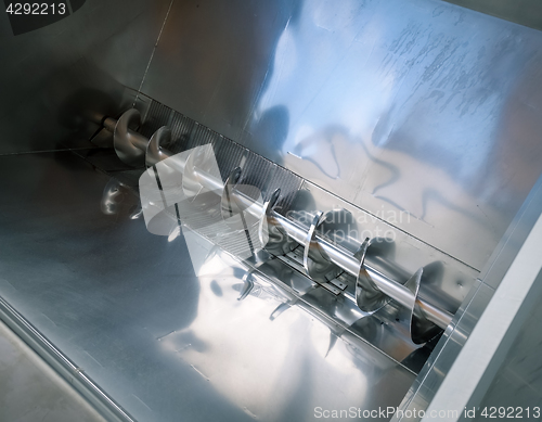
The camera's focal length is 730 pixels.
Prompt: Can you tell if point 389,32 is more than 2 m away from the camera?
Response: yes

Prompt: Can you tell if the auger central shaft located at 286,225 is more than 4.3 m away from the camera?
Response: no

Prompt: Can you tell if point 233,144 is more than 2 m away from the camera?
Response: yes

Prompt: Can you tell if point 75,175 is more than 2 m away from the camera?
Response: yes

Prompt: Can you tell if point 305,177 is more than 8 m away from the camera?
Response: no

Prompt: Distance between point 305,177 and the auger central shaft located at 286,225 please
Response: approx. 34 cm

